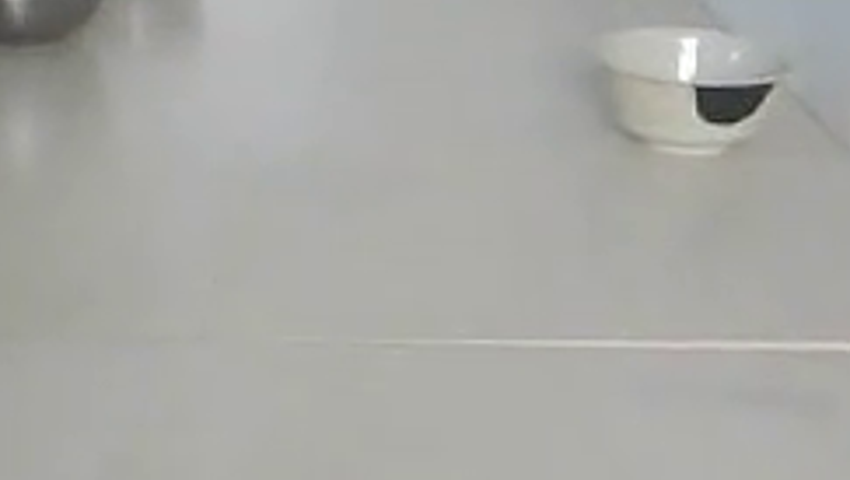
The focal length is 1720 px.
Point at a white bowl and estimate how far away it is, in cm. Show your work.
Pixel: (690, 89)
Opposite edges: (610, 91), (774, 91)
Size in the image = 774 − 610 = 164 px
Physical size ≈ 10.1 cm
Distance from the camera = focal length × physical size ÷ size in the image = 1720 × 10.1 ÷ 164 = 105.9 cm
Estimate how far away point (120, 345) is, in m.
0.814
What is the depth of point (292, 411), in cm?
75.9
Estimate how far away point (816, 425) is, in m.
0.761
